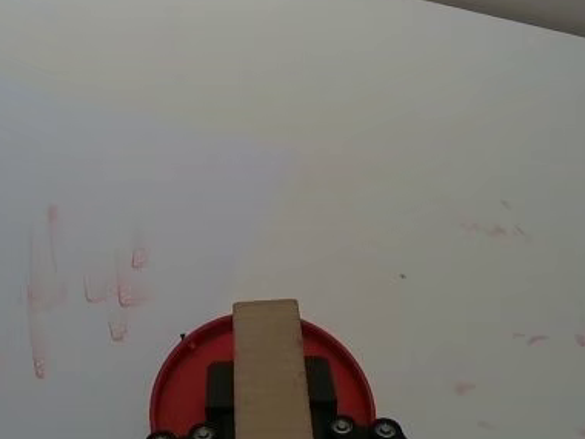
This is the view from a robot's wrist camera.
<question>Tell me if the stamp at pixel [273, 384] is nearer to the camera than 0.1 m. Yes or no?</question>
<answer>No.</answer>
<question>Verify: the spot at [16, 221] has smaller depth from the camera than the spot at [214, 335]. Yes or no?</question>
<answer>No.</answer>
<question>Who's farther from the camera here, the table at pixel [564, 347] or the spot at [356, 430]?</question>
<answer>The table at pixel [564, 347].</answer>
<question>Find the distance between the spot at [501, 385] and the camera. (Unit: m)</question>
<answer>~0.198 m.</answer>
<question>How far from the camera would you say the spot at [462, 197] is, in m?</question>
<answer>~0.258 m.</answer>
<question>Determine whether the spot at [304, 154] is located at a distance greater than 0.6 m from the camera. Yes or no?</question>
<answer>No.</answer>
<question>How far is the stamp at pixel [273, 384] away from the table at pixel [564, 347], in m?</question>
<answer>~0.117 m.</answer>
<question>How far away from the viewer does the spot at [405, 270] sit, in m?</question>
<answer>~0.227 m.</answer>
